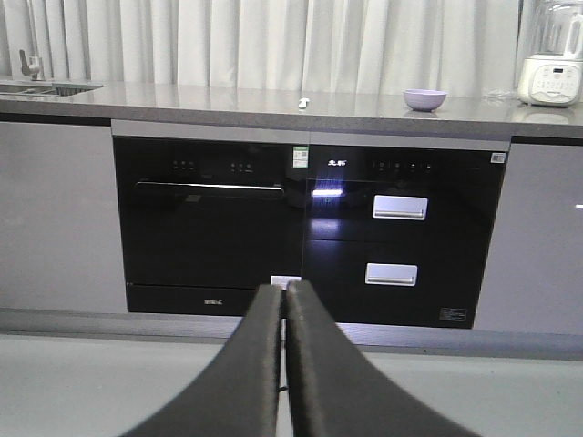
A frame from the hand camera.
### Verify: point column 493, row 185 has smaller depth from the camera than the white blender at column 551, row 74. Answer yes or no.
Yes.

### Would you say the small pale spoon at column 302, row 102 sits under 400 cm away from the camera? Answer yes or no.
Yes.

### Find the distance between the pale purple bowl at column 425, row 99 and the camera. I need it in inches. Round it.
54 in.

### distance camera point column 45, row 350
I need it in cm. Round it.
152 cm.

